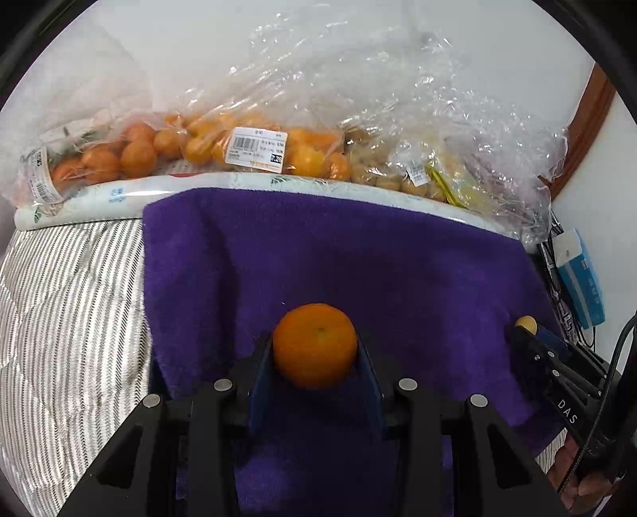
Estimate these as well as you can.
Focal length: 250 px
the purple towel at x=358, y=254 z-depth (centimeters): 17.3
farther target (the orange tangerine at x=314, y=344, the point at x=515, y=322): point at x=515, y=322
depth at the point at x=359, y=133 (centimeters): 22.3
